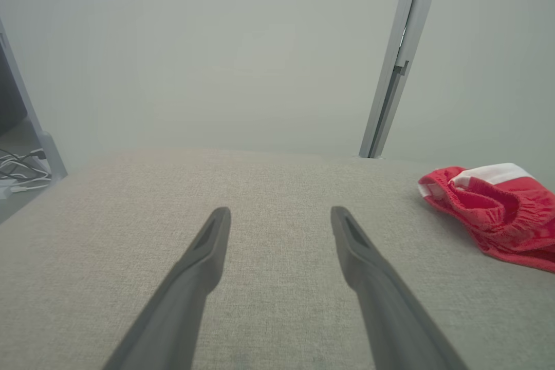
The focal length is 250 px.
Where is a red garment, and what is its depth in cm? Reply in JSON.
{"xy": [530, 227], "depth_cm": 21.4}
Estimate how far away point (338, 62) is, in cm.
63.5
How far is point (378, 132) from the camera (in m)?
0.742
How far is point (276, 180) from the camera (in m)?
0.340
